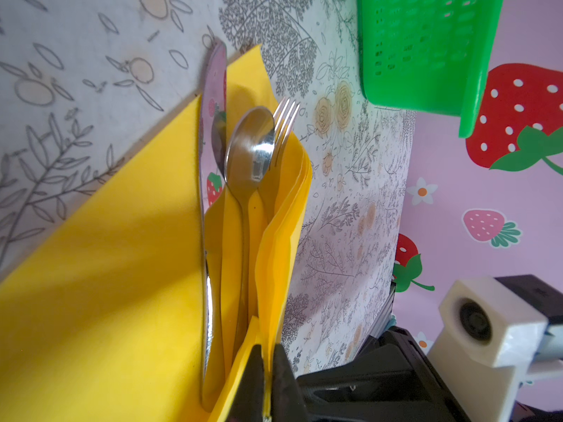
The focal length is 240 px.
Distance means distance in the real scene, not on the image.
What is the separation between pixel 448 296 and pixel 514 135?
0.531m

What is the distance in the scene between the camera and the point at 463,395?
0.143 metres

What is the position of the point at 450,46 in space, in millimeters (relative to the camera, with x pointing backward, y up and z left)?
(-189, 115, -127)

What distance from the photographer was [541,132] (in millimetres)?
466

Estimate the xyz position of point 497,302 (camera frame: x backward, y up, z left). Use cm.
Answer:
(-11.8, -4.2, -10.5)

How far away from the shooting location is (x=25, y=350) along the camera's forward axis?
70 millimetres

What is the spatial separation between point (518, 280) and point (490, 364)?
0.155 feet

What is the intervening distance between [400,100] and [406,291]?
1.852 ft

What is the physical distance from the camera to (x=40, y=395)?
0.074 metres

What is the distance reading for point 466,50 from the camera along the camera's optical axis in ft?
0.606

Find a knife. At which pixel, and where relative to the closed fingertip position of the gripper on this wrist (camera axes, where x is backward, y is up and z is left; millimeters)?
(213, 109), offset (-22, 100, 27)

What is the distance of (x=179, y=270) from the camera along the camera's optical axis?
11.2 centimetres

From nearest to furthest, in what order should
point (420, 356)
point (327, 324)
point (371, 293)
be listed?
point (420, 356) → point (327, 324) → point (371, 293)

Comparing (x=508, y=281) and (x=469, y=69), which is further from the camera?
(x=469, y=69)

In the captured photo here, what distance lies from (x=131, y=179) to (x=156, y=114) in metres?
0.027

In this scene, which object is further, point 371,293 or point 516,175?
point 516,175

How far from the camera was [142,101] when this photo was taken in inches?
3.56

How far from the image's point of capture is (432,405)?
138 millimetres

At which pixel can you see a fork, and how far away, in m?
(286, 109), 0.160 m
